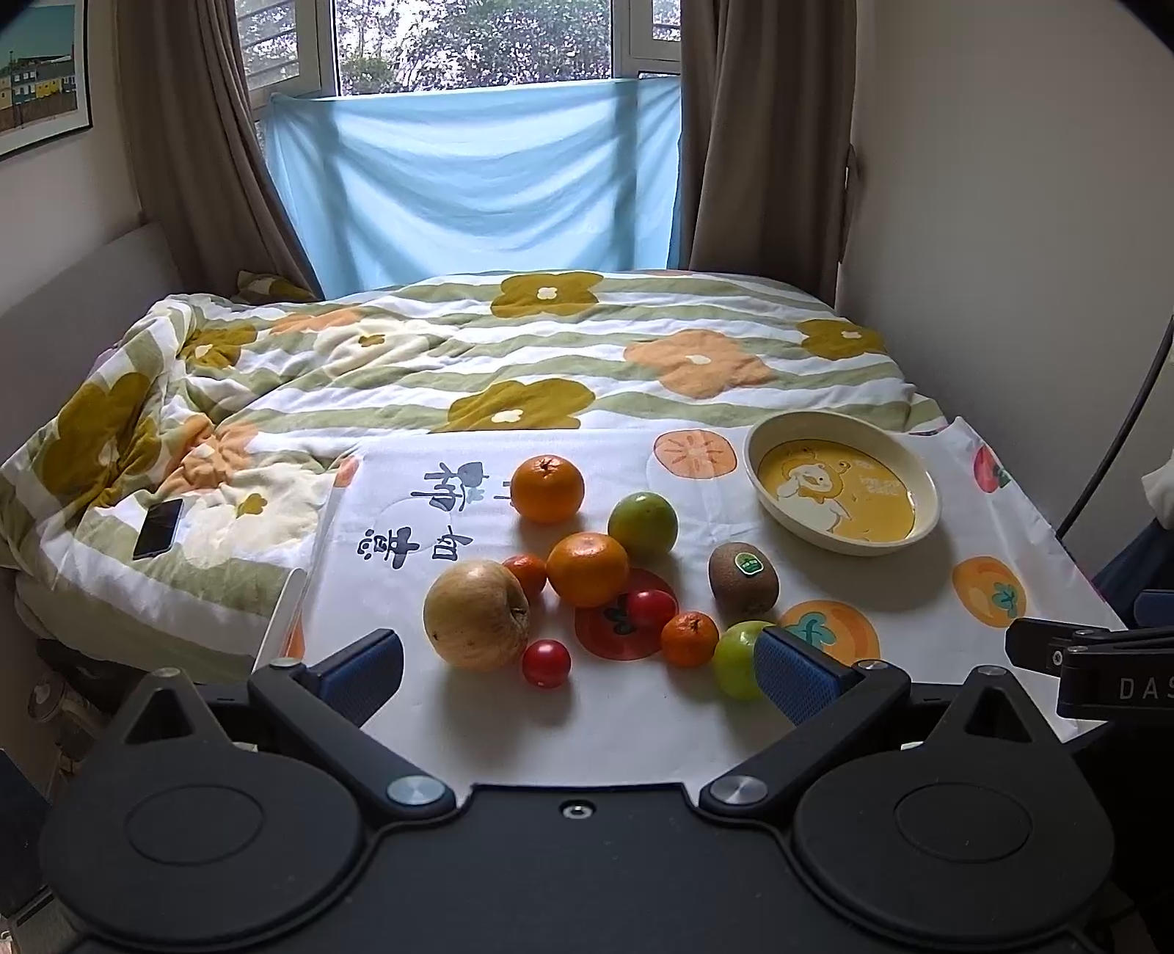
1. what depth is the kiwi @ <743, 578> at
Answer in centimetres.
37.0 cm
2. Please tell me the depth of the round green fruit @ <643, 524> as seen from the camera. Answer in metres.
0.405 m
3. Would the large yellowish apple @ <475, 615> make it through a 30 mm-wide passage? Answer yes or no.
No
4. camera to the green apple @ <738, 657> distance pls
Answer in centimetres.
31.7 cm
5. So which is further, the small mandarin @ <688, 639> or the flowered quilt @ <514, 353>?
The flowered quilt
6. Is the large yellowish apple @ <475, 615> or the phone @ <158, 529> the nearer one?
The large yellowish apple
